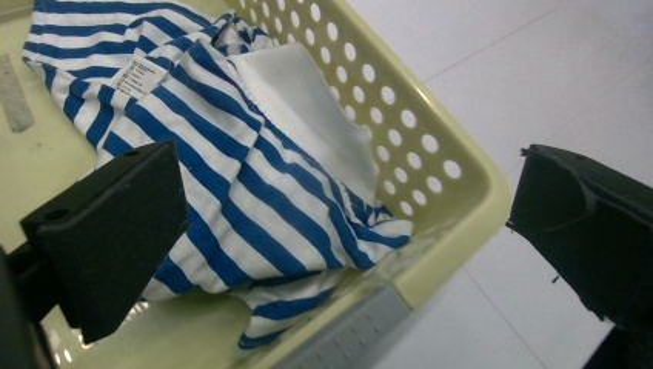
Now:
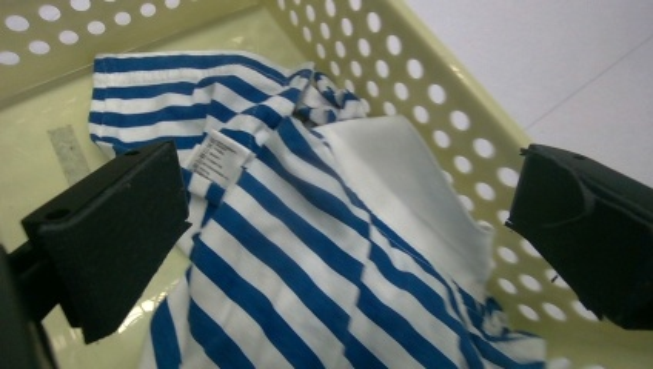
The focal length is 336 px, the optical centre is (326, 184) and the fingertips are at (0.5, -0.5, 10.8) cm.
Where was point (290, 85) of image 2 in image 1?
[211, 26]
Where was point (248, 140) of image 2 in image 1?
[167, 64]
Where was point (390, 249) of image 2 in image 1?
[282, 149]
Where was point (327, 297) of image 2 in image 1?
[213, 171]
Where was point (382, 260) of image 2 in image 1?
[271, 153]
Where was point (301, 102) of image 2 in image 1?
[220, 40]
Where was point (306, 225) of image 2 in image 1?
[205, 121]
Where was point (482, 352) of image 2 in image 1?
[358, 234]
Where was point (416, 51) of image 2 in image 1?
out of view
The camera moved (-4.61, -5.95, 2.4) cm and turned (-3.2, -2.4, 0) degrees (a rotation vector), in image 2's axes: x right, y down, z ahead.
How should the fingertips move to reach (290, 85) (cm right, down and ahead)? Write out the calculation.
In image 1: (211, 26)
Lens distortion: small
Corrected for the turn = (211, 26) rotated by (3.2, 2.4, 0) degrees = (224, 5)
Parallax in y = 5 - 85 = -80 px
Pixels from centre = 5 - 184 = -179 px
Depth = (focal length * move down - pixels from centre * move ahead) / parallax = (336 * (-5.95) - (-179) * 2.4) / (-80) = (-1999.2 - (-429.6)) / (-80) = -1569.6 / (-80) = 19.6 cm
Right of the camera = (x - centre x) * depth / focal length = (290 - 326) * 19.6 / 336 = -2.1 cm
Down from the camera = (y - centre y) * depth / focal length = (85 - 184) * 19.6 / 336 = -5.8 cm
Offset = (right, down, depth) - fingertips = (-2.1, -5.8, 19.6) - (0.5, -0.5, 10.8) = (-2.6, -5.3, 8.8) cm
If I closed now, would that point be between the fingertips? no
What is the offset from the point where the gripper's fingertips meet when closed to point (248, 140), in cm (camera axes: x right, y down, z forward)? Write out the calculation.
In image 1: (167, 64)
Lens distortion: small
Corrected for the turn = (167, 64) rotated by (3.2, 2.4, 0) degrees = (181, 45)
Parallax in y = 45 - 140 = -95 px
Pixels from centre = 45 - 184 = -139 px
Depth = (focal length * move down - pixels from centre * move ahead) / parallax = (336 * (-5.95) - (-139) * 2.4) / (-95) = (-1999.2 - (-333.6)) / (-95) = -1665.6 / (-95) = 17.5 cm
Right of the camera = (x - centre x) * depth / focal length = (248 - 326) * 17.5 / 336 = -4.1 cm
Down from the camera = (y - centre y) * depth / focal length = (140 - 184) * 17.5 / 336 = -2.3 cm
Offset = (right, down, depth) - fingertips = (-4.1, -2.3, 17.5) - (0.5, -0.5, 10.8) = (-4.6, -1.8, 6.7) cm
If I closed now, would that point be between the fingertips? no
